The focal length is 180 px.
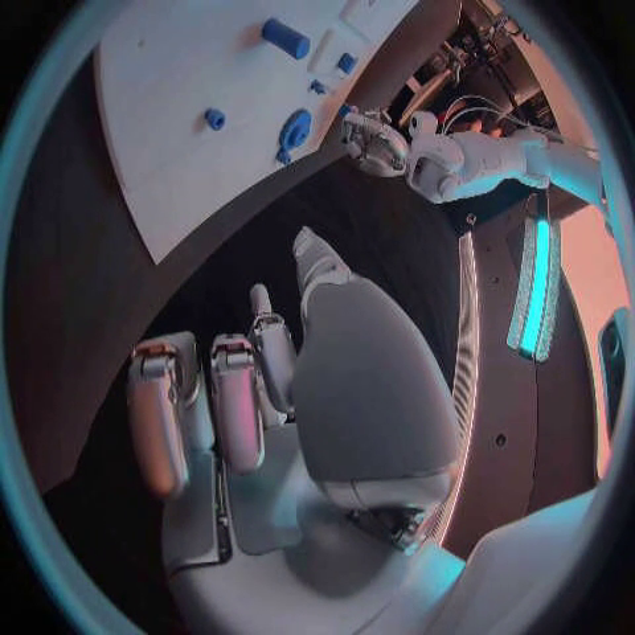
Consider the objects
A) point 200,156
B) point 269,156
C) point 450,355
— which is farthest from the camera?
point 450,355

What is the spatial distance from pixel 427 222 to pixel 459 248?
1.158 meters

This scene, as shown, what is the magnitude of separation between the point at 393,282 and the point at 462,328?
3.786 feet

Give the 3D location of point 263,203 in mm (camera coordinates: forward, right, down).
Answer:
(366, -110, -208)

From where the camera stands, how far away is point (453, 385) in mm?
1183

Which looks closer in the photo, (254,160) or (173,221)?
(173,221)

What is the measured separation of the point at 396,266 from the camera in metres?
1.054

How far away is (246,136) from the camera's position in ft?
0.522

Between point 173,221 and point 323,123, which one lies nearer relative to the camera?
point 173,221

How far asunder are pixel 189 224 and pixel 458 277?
254.1 cm

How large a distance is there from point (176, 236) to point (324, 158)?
46.5cm

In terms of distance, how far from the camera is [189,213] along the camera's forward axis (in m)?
0.172

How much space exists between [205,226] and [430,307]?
1458 mm

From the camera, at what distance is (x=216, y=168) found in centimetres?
15.8

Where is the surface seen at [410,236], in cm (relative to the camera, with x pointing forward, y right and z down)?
(126.9, 80.2, -53.0)

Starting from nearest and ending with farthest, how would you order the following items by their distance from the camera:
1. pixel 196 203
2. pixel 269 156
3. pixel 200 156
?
pixel 200 156, pixel 196 203, pixel 269 156

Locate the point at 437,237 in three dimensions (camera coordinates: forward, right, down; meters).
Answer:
(1.629, 1.394, -0.713)

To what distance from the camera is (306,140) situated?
28.4 cm

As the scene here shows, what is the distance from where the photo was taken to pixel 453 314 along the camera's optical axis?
1435 mm

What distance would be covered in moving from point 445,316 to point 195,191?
175.3 centimetres

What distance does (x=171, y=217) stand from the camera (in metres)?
0.146

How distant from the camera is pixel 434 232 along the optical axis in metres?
1.618

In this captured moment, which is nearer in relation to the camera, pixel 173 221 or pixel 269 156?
pixel 173 221
